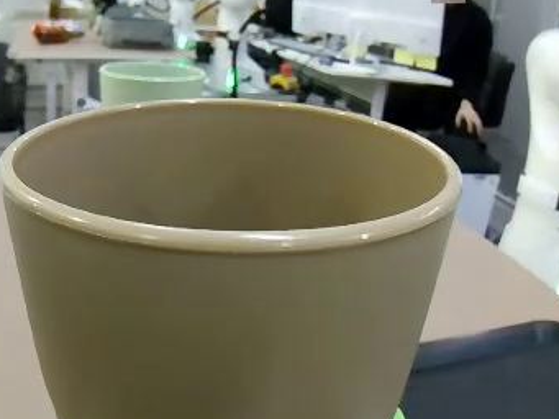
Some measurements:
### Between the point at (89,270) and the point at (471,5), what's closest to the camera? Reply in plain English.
Of the point at (89,270) and the point at (471,5), the lower depth value goes to the point at (89,270).

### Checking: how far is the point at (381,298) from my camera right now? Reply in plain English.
The distance between the lens and the point at (381,298) is 75 mm.

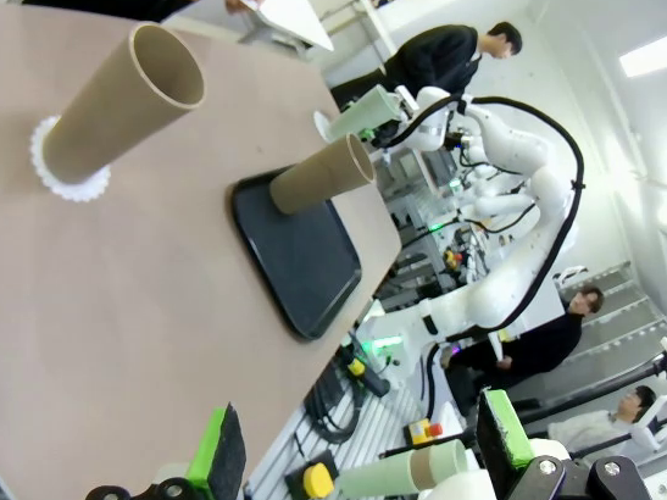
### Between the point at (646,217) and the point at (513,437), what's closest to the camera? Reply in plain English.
Of the point at (646,217) and the point at (513,437), the lower depth value goes to the point at (513,437).

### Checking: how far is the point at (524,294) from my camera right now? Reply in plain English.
The distance between the lens and the point at (524,294) is 1029 mm.

